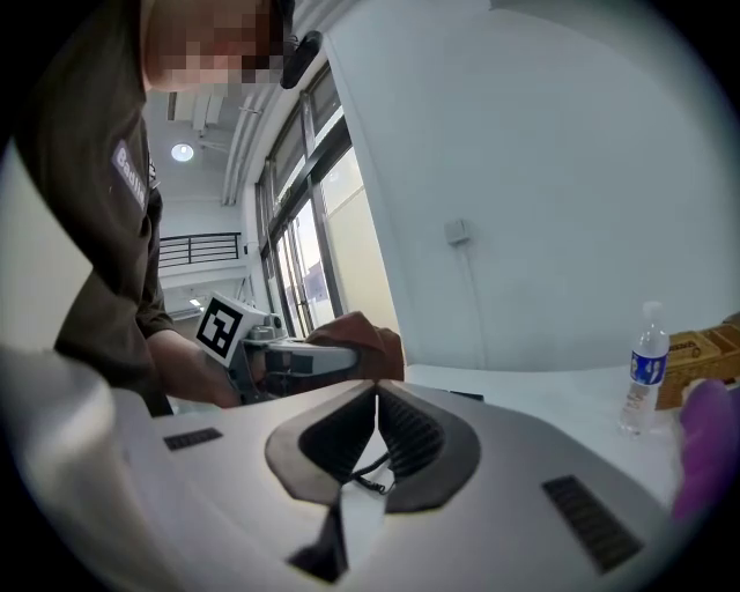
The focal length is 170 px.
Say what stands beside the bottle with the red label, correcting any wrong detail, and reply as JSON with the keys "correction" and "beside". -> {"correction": "the bottle's label is blue, not red", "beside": "a brown box"}
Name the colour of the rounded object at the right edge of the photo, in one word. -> Purple
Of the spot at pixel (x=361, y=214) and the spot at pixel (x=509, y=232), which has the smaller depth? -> The spot at pixel (x=509, y=232)
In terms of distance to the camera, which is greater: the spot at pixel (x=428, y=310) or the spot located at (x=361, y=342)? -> The spot at pixel (x=428, y=310)
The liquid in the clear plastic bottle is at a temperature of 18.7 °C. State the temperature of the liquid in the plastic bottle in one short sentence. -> The liquid in the bottle is at 18.7 °C.
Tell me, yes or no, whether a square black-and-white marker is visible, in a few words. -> Yes, a marker is visible.
